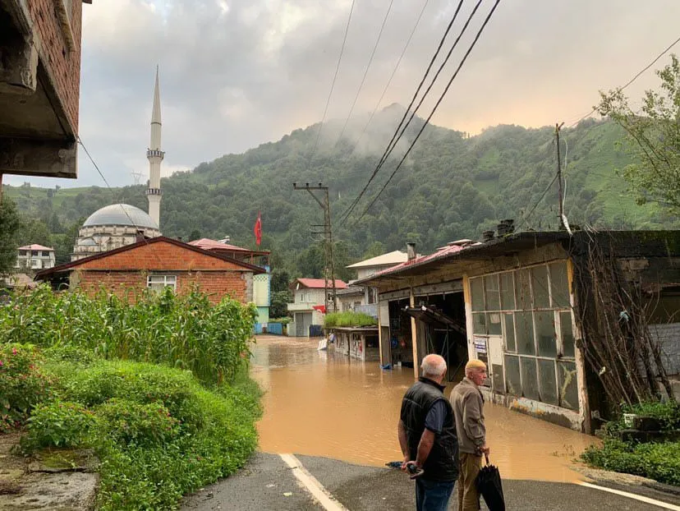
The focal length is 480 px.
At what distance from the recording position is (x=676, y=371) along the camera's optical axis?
9.55 m

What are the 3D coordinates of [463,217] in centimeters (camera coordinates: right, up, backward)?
(1997, 617, -7794)

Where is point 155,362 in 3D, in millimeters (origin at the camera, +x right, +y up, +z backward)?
(-3763, -2187, -9844)

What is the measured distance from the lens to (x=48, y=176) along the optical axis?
5777 millimetres

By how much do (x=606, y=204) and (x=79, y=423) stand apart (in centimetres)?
4453

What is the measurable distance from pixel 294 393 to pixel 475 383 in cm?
1300

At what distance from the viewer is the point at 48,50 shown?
4328mm

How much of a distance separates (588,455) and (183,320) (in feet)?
26.3

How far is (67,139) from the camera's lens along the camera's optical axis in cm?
552

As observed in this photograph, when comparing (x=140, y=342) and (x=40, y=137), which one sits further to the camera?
(x=140, y=342)

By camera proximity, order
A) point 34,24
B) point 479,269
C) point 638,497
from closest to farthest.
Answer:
point 34,24 < point 638,497 < point 479,269

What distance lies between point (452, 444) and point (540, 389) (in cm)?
818

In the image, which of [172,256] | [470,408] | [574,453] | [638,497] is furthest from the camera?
[172,256]

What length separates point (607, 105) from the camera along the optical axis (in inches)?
802

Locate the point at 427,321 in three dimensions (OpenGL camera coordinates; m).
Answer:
(3.23, -2.44, -17.81)

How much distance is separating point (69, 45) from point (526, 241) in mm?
8754

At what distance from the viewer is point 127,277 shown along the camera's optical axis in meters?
21.2

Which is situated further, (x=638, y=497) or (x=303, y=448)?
(x=303, y=448)

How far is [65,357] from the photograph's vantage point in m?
8.17

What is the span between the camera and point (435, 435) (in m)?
3.72

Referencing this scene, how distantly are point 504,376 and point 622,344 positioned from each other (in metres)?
3.87

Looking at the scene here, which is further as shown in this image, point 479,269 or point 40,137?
point 479,269

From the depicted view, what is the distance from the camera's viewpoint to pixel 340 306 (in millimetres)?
54938
